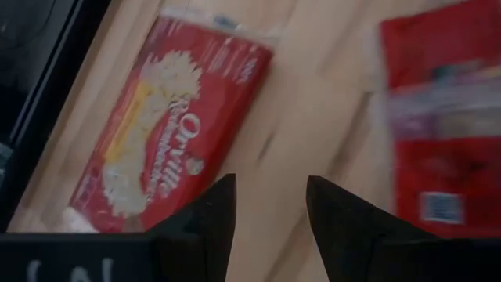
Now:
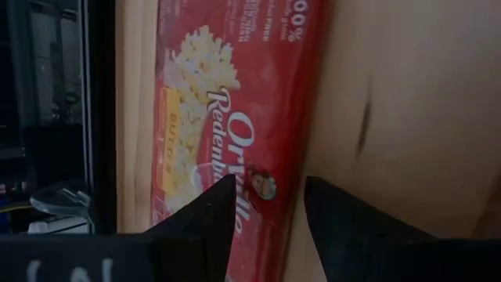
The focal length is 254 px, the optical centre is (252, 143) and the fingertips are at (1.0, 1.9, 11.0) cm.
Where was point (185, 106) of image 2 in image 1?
[151, 99]
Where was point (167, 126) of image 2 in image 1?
[129, 109]
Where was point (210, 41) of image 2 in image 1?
[187, 62]
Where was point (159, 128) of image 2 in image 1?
[119, 109]
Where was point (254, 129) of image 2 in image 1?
[200, 128]
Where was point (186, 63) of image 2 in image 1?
[164, 70]
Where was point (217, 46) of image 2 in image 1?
[191, 67]
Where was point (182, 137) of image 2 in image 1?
[140, 120]
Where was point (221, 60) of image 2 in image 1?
[191, 77]
